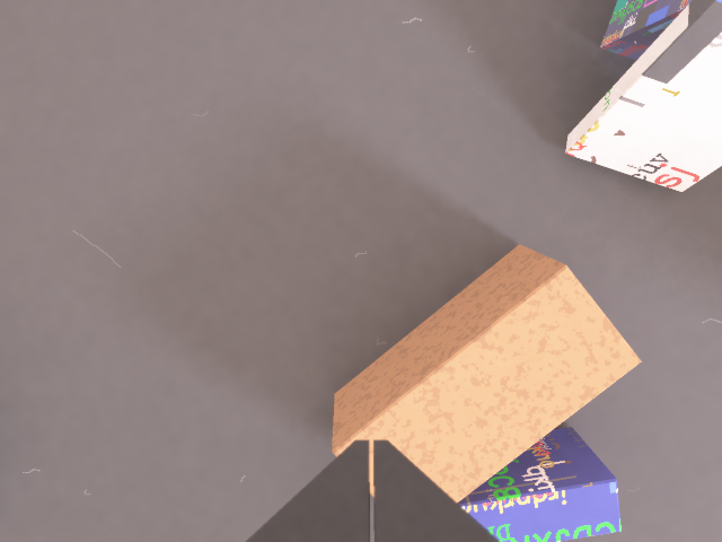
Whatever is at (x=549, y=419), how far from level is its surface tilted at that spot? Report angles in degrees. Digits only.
0
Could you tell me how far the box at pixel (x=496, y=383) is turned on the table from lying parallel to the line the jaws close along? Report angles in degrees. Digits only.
39
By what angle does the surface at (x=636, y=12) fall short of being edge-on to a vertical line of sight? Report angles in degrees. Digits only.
0
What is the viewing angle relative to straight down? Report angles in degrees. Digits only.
10
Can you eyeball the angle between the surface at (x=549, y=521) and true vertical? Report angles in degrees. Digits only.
90
